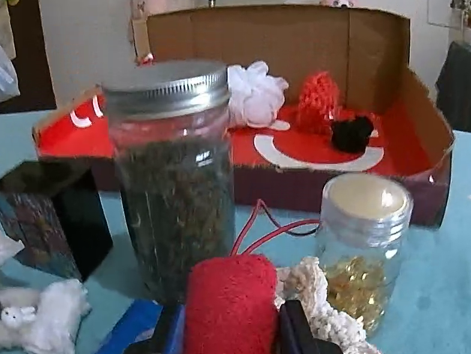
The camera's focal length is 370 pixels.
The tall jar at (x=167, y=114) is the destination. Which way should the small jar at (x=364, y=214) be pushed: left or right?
Left
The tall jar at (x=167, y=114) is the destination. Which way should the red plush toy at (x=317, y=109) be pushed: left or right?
Left
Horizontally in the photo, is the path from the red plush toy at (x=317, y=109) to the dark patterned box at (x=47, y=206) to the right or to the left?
Left
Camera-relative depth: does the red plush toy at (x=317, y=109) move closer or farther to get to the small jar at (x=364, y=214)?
Closer
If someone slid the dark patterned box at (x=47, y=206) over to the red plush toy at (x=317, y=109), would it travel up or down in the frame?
Up
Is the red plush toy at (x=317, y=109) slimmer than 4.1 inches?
Yes
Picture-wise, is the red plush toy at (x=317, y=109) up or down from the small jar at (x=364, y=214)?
Up
